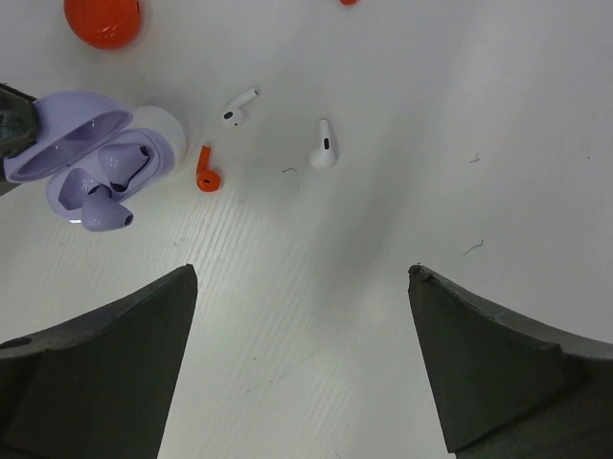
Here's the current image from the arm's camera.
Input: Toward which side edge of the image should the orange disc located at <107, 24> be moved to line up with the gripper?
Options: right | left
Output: right
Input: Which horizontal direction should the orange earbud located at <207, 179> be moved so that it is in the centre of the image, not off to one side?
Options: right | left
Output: right
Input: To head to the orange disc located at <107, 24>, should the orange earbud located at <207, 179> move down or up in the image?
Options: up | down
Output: up
